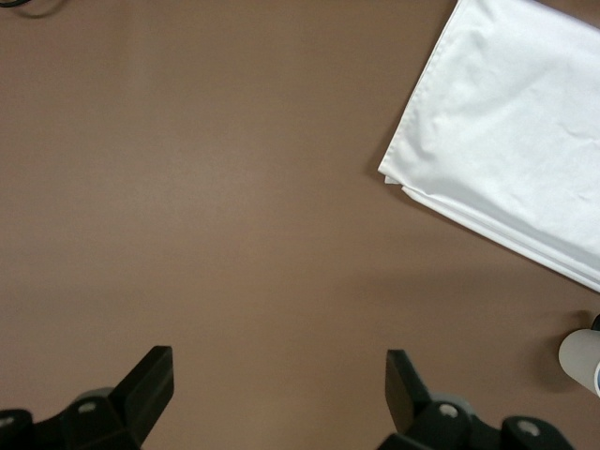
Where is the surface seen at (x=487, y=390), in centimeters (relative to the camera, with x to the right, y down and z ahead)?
(30.6, 26.8, 59.8)

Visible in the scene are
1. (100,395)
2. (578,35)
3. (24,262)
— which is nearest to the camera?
(100,395)

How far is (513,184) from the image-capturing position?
1.875 ft

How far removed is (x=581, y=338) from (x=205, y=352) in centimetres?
60.2

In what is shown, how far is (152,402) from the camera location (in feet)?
0.43

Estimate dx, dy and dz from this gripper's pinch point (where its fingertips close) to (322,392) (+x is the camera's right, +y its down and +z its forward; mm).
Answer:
(44, 213, 445)

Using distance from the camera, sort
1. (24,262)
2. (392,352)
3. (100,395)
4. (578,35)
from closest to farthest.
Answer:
(100,395) → (392,352) → (578,35) → (24,262)

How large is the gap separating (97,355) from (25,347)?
128 mm

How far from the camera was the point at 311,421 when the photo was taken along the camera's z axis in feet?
2.01

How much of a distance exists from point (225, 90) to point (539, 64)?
0.49 meters

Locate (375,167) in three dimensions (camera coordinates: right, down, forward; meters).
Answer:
(0.116, -0.099, 0.583)

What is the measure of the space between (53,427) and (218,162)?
52.1 centimetres

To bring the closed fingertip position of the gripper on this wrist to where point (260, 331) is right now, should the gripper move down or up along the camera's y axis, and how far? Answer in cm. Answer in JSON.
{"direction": "down", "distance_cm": 10.9}

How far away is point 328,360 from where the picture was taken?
1.985 feet

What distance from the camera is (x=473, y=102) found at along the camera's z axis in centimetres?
56.7

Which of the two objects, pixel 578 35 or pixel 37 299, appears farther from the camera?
pixel 37 299

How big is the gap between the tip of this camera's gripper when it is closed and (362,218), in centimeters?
44.5

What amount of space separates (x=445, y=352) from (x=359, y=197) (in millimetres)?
294

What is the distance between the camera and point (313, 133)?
22.99 inches

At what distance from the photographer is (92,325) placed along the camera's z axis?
617mm

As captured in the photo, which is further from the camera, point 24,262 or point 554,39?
point 24,262

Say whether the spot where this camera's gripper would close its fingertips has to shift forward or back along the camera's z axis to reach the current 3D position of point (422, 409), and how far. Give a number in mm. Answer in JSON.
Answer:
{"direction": "back", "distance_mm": 53}

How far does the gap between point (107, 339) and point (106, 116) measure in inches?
14.79

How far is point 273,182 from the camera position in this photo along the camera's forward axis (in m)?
0.59

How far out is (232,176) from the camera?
59.3 cm

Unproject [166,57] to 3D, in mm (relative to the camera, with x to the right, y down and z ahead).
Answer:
(-221, -278, 585)

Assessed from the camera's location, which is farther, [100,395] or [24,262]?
[24,262]
